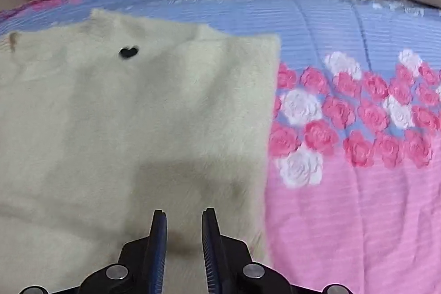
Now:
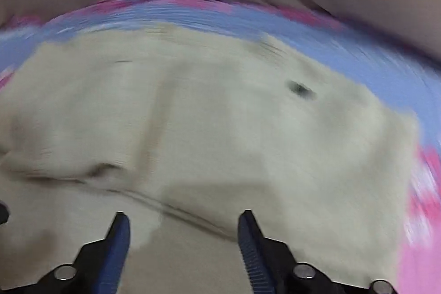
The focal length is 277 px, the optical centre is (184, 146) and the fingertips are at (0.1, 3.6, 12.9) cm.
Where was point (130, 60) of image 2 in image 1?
out of view
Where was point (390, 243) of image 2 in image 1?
[249, 189]
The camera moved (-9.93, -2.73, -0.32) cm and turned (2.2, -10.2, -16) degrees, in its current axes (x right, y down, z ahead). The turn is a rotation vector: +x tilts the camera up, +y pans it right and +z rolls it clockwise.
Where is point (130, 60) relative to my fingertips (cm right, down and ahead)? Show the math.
In image 1: out of view, so can't triangulate
Depth ≈ 28.4 cm
Right of the camera ≈ -5.9 cm
Down from the camera ≈ -9.3 cm
From the fingertips = (right, down, depth) - fingertips = (-5.9, -9.3, 28.4) - (0.1, 3.6, 12.9) = (-6.0, -12.9, 15.5) cm
Between the fingers? no
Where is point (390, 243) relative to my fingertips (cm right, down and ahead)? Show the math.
In image 1: (249, 189)
Lens distortion: too large to triangulate
Depth ≈ 15.9 cm
Right of the camera ≈ 15.8 cm
Down from the camera ≈ 7.4 cm
From the fingertips = (right, down, depth) - fingertips = (15.8, 7.4, 15.9) - (0.1, 3.6, 12.9) = (15.7, 3.8, 3.0) cm
Between the fingers? no
